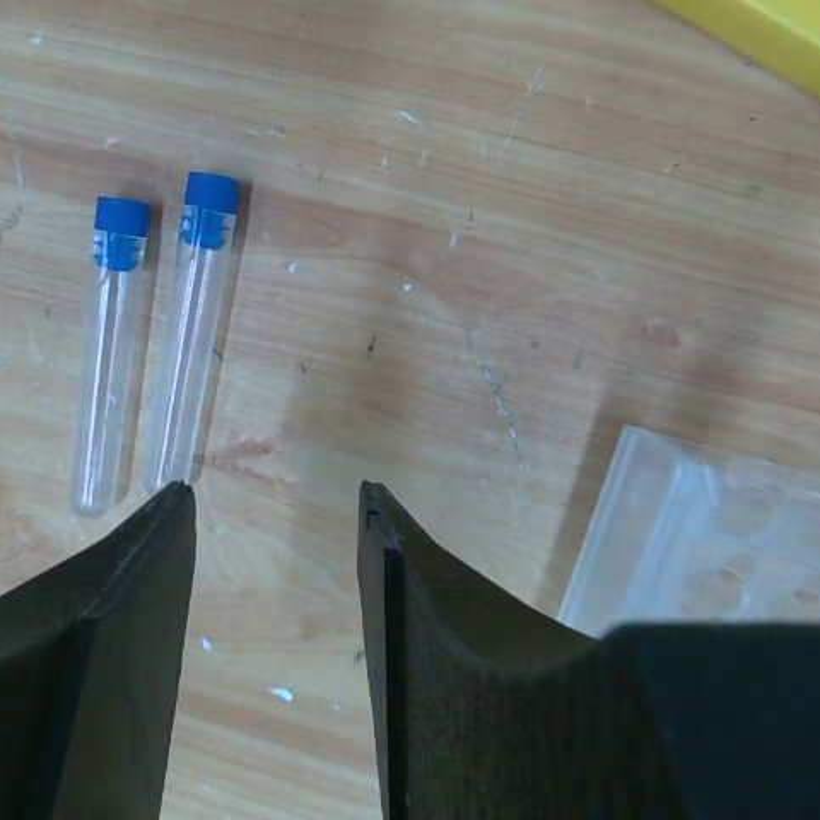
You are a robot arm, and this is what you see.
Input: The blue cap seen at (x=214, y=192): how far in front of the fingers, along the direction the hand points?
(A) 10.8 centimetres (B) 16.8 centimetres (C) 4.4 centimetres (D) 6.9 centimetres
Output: (D) 6.9 centimetres
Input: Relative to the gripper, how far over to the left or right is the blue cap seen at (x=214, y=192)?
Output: 1.6 centimetres to the left.
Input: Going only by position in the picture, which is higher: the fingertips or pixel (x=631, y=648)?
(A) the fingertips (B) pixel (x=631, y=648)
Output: (A) the fingertips
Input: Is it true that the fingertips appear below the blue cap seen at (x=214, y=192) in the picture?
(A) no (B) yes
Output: (B) yes
